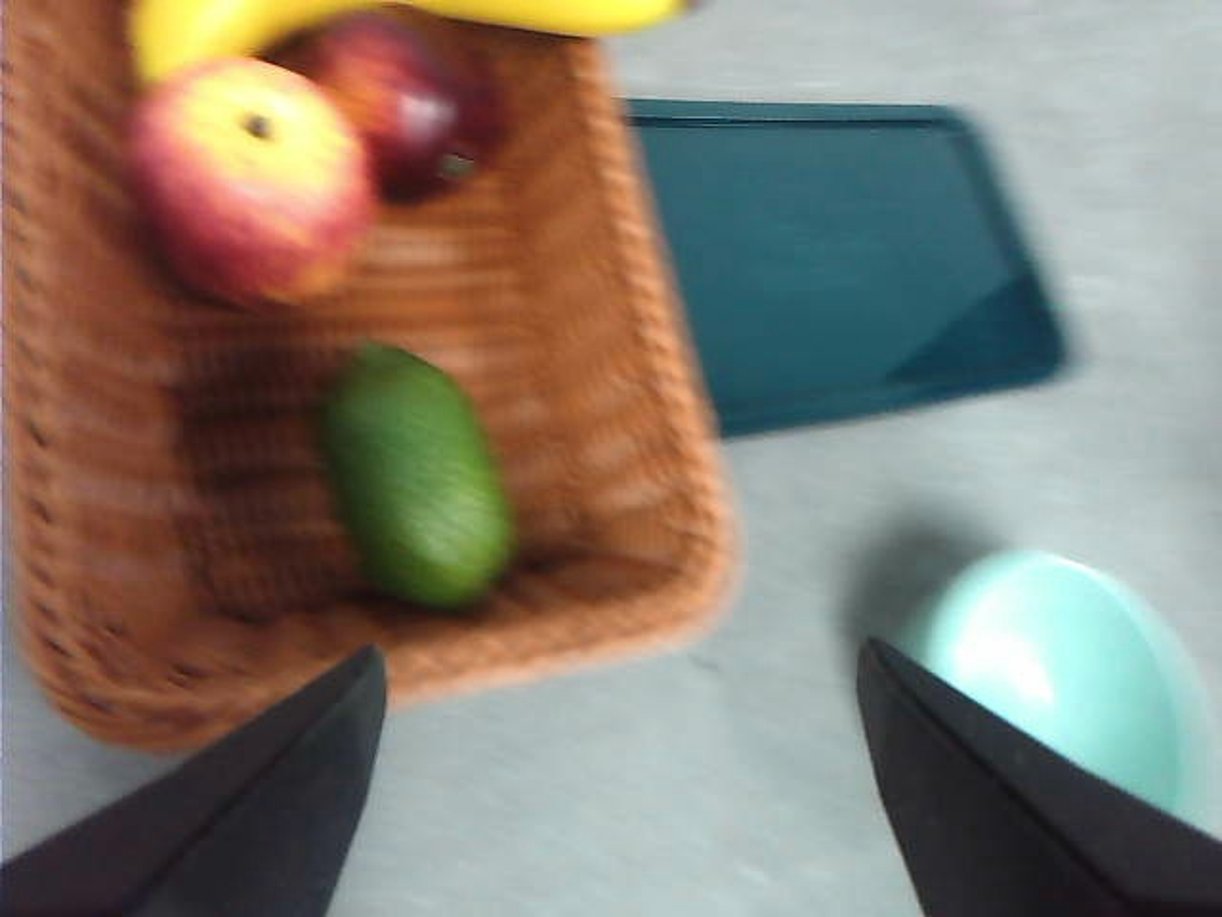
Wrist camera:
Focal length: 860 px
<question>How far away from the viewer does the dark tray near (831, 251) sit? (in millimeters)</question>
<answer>Depth: 420 millimeters.</answer>
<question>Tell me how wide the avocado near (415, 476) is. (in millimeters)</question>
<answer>49 millimeters or so.</answer>
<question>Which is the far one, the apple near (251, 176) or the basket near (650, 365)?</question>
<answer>The basket is deeper.</answer>
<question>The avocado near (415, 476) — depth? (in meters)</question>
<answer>Approximately 0.255 meters.</answer>
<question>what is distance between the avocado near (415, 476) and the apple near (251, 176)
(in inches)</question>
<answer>roughly 3.8 inches</answer>
